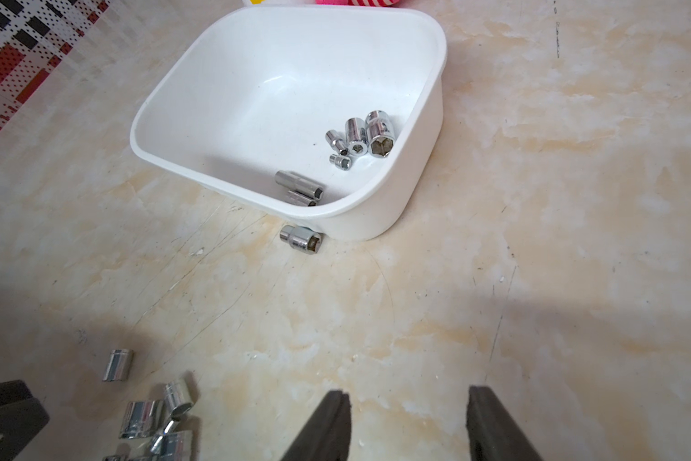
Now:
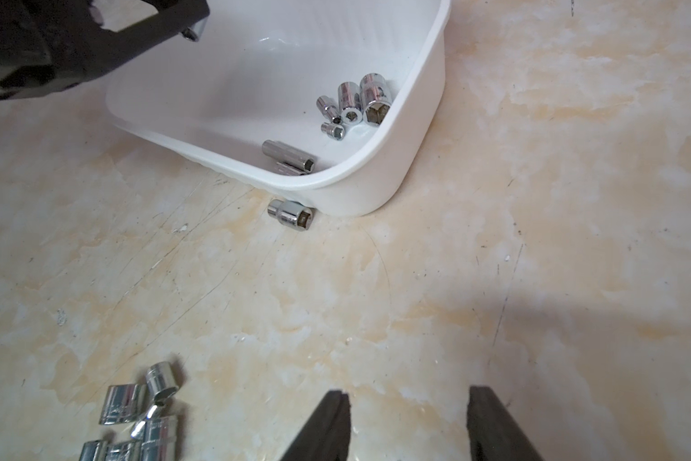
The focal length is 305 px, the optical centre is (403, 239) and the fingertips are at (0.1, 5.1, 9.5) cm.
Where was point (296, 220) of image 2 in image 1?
[306, 244]
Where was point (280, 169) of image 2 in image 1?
[292, 197]
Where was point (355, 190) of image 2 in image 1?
[362, 217]
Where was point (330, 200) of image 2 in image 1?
[338, 226]
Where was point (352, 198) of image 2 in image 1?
[358, 225]
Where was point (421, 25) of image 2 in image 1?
[421, 68]
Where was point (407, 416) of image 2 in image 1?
[410, 429]
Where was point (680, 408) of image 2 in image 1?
[663, 419]
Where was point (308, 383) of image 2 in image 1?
[316, 398]
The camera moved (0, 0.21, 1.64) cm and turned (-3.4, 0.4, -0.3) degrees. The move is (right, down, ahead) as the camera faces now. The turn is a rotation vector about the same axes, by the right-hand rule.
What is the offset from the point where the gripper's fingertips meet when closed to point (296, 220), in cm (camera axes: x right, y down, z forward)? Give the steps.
In image 1: (306, 244)
Lens distortion: small
Without the rotation = (306, 244) rotated by (3.4, -0.4, 0.3) degrees = (304, 225)
Shift in x = 304 - 296 = 8 px, too small to triangulate
Depth ≈ 21.1 cm
Right of the camera = (x - centre x) × depth / focal length = (296 - 403) × 21.1 / 305 = -7.4 cm
Down from the camera = (y - centre y) × depth / focal length = (220 - 239) × 21.1 / 305 = -1.3 cm
From the fingertips = (right, down, depth) - fingertips = (-7.4, -1.3, 21.1) - (0.1, 5.1, 9.5) = (-7.5, -6.4, 11.6) cm
Between the fingers? no
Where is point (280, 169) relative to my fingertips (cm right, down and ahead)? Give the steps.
In image 1: (292, 197)
Lens distortion: small
Without the rotation = (292, 197) rotated by (3.4, -0.4, 0.3) degrees = (289, 178)
Shift in x = 289 - 280 = 9 px, too small to triangulate
Depth ≈ 24.1 cm
Right of the camera ≈ -9.7 cm
Down from the camera ≈ -5.2 cm
From the fingertips = (right, down, depth) - fingertips = (-9.7, -5.2, 24.1) - (0.1, 5.1, 9.5) = (-9.8, -10.3, 14.6) cm
Between the fingers? no
